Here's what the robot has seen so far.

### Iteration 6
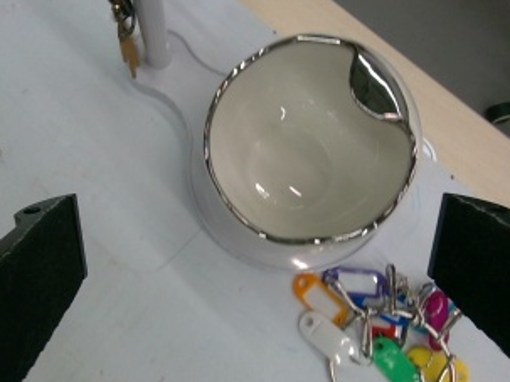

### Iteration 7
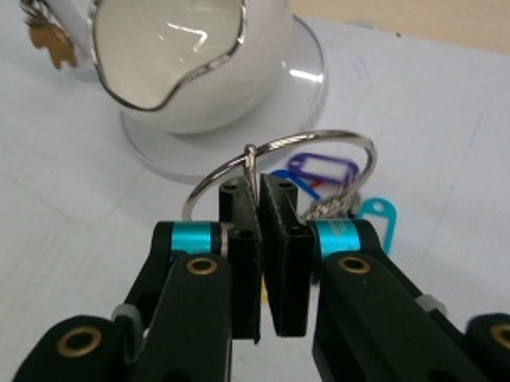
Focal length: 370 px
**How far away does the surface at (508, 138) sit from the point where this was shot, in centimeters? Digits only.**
23.7

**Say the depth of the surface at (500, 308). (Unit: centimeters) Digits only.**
20.1

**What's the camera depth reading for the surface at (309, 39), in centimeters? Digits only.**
28.5

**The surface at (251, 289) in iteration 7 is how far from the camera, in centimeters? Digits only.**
8.2

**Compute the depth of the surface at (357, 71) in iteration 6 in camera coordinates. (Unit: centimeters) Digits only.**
20.2

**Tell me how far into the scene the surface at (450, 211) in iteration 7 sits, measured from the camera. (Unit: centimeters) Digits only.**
22.5

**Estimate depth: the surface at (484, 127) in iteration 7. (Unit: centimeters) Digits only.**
24.3

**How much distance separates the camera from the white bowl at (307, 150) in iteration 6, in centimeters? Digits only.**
29.5

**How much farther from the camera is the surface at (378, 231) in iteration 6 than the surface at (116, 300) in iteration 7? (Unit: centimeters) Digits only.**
6.7

